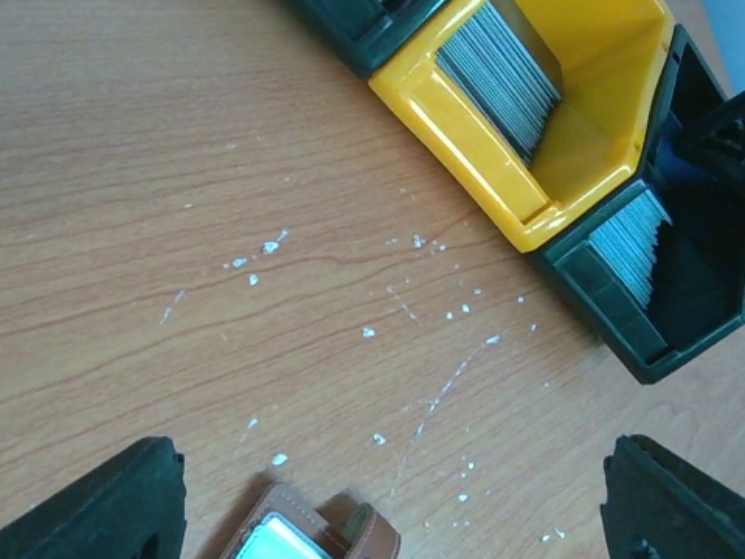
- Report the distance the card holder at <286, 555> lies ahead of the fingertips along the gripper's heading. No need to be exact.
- About 3 inches
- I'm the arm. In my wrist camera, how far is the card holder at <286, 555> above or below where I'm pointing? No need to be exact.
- Down 5 inches
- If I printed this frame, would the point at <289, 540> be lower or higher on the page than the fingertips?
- Lower
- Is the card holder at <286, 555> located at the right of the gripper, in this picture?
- No
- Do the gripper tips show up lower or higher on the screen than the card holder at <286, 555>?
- Higher
